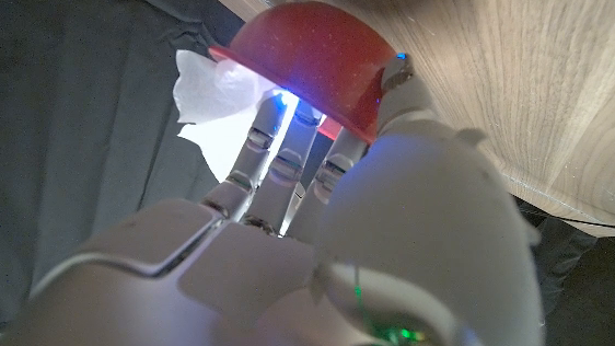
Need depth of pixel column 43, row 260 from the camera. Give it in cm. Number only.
56.8
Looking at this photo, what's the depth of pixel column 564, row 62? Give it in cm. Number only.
13.1
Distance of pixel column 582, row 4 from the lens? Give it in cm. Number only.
9.9
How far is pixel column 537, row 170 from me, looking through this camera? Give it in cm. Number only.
32.3
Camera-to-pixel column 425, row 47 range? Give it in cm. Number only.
20.6
